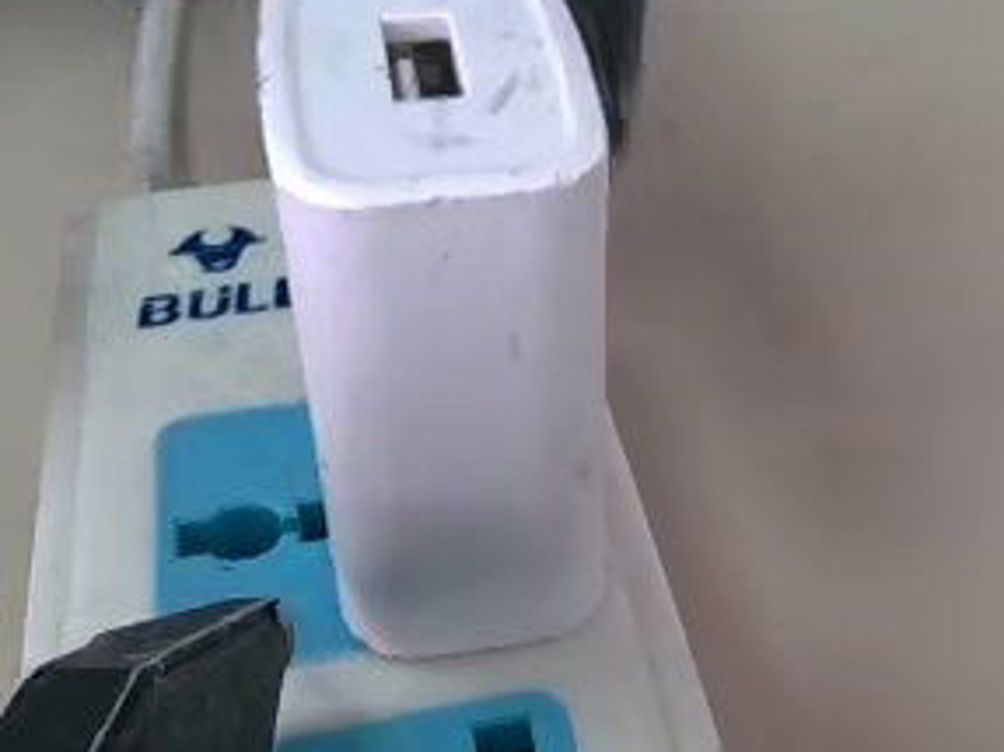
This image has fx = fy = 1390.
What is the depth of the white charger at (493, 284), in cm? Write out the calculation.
Real size ~ 2.3 cm
Opposite edges: (297, 316), (604, 267)
Size in the image = sqrt((604 - 297)**2 + (316 - 267)**2) = 311 px
Distance = focal length * real size / size in the image = 1390 * 2.3 / 311 = 10.3 cm
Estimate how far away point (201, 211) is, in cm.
17.1
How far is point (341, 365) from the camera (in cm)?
10.0
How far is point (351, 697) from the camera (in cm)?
11.3
